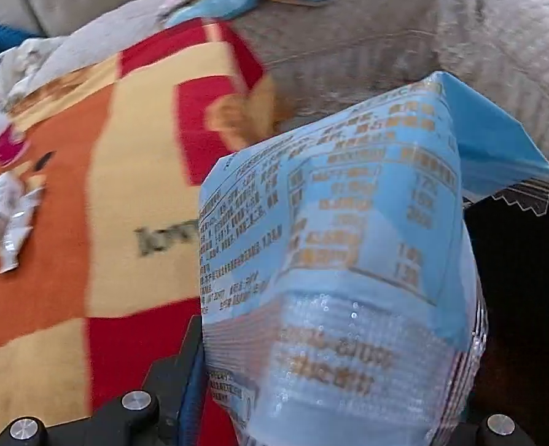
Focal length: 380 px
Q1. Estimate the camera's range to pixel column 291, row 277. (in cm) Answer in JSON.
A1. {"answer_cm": 6.2}

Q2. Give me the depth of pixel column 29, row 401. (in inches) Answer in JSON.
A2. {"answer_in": 6.8}

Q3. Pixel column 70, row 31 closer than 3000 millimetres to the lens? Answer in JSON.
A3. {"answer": true}

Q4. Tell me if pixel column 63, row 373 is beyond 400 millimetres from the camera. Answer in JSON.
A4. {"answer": false}

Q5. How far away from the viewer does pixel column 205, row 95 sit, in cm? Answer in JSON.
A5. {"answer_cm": 33.2}

